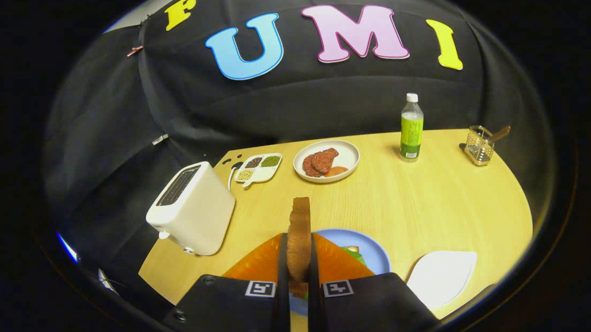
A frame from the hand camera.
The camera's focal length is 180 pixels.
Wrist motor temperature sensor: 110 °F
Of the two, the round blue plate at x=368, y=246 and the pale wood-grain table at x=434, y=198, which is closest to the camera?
round blue plate
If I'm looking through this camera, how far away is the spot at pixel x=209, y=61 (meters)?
0.558
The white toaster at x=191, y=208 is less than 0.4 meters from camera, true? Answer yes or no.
yes
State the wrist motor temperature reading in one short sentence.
The wrist motor temperature reads 110 °F.
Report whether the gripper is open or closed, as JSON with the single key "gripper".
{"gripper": "closed"}
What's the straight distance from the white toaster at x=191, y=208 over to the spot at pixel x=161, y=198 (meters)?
0.092
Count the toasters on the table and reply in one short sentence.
There is one toaster on the table.
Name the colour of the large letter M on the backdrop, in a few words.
Pink
